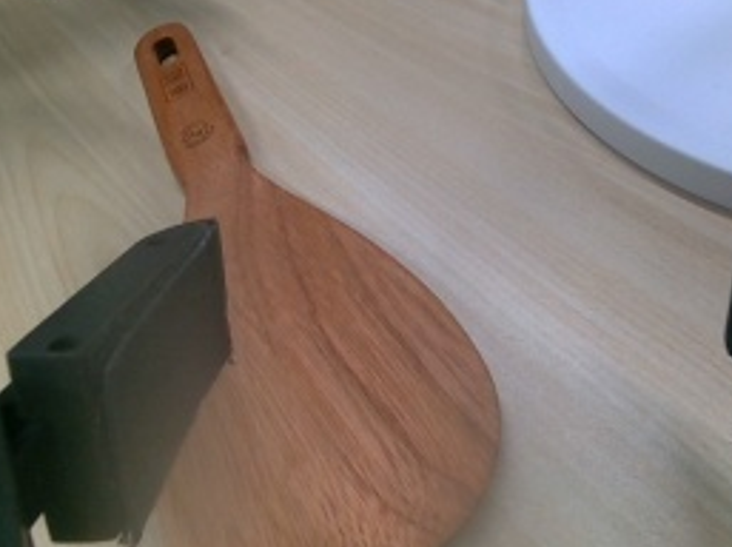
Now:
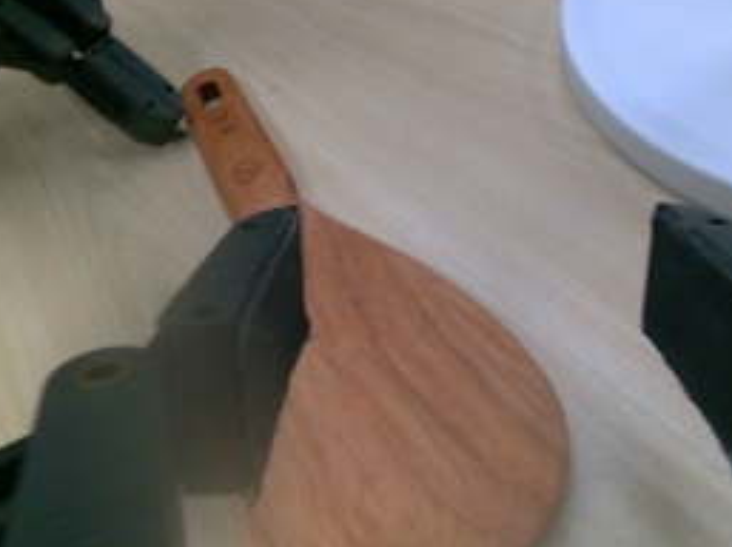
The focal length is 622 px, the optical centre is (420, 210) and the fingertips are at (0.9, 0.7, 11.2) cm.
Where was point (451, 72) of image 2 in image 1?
[410, 34]
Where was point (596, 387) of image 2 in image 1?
[541, 363]
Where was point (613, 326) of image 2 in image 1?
[563, 300]
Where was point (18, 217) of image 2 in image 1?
out of view
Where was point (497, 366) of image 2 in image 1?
[435, 347]
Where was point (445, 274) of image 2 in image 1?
[392, 247]
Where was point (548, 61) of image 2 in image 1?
[510, 24]
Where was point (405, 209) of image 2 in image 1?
[356, 177]
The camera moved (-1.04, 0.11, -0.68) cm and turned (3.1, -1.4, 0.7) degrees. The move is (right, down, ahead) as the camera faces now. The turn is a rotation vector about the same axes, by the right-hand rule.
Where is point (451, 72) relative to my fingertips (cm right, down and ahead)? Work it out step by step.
In image 1: (410, 34)
Lens distortion: small
Without the rotation = (410, 34) rotated by (-3.1, 1.4, -0.7) degrees = (423, 70)
Shift in x = 423 - 451 = -28 px
Pixels from centre = 423 - 420 = 3 px
Depth = (focal length * move right - pixels from centre * move ahead) / shift = (622 * (-1.04) - 3 * (-0.68)) / (-28) = (-646.88 - (-2.04)) / (-28) = -644.84 / (-28) = 23.0 cm
Right of the camera = (x - centre x) * depth / focal length = (451 - 420) * 23.0 / 622 = 1.1 cm
Down from the camera = (y - centre y) * depth / focal length = (72 - 210) * 23.0 / 622 = -5.1 cm
Offset = (right, down, depth) - fingertips = (1.1, -5.1, 23.0) - (0.9, 0.7, 11.2) = (0.2, -5.8, 11.8) cm
Would the fingertips close on that exact spot? no
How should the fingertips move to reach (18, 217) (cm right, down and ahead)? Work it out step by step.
In image 1: out of view, so can't triangulate
Estimated depth ~ 24.2 cm
Right of the camera ~ -15.8 cm
Down from the camera ~ 0.3 cm
Offset = (right, down, depth) - fingertips = (-15.8, 0.3, 24.2) - (0.9, 0.7, 11.2) = (-16.7, -0.4, 13.0) cm
Would the fingertips close on that exact spot? no
